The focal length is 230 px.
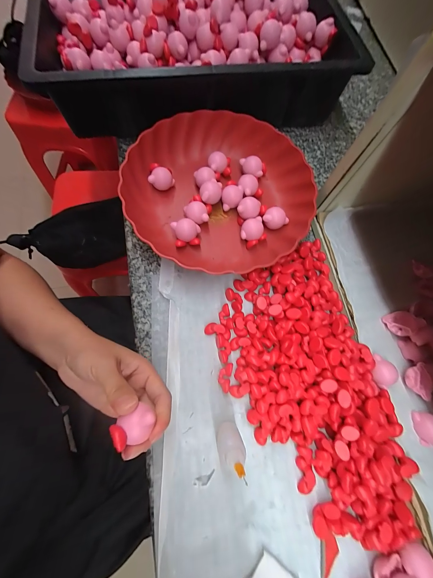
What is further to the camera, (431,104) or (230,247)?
(230,247)

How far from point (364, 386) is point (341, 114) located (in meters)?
0.459

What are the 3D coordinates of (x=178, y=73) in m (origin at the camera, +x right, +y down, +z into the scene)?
(-0.045, -0.257, 0.277)

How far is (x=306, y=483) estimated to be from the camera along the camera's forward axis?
0.761ft

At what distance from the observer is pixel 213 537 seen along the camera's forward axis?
219 mm

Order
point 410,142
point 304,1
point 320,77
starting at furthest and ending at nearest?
point 304,1 → point 320,77 → point 410,142

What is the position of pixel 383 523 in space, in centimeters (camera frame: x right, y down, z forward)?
(15.6, 21.8, 21.6)

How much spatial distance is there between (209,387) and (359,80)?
62.3 cm

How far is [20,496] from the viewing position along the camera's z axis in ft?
0.607

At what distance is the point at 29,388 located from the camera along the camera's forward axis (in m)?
0.216

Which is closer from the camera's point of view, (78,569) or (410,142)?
(410,142)

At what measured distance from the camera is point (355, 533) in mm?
222

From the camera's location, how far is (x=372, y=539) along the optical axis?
0.216 m

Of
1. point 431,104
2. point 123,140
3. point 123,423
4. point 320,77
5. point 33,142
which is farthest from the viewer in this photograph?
point 33,142

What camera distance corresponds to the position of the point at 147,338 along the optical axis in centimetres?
27.3

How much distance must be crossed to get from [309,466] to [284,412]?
6.7cm

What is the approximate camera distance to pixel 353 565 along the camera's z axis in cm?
22.2

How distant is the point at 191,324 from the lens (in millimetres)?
279

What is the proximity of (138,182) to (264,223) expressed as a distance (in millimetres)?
178

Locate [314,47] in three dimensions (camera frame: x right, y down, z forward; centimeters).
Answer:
(15.8, -38.9, 37.4)

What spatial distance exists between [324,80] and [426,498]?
504 mm

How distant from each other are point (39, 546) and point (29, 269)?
30.6cm
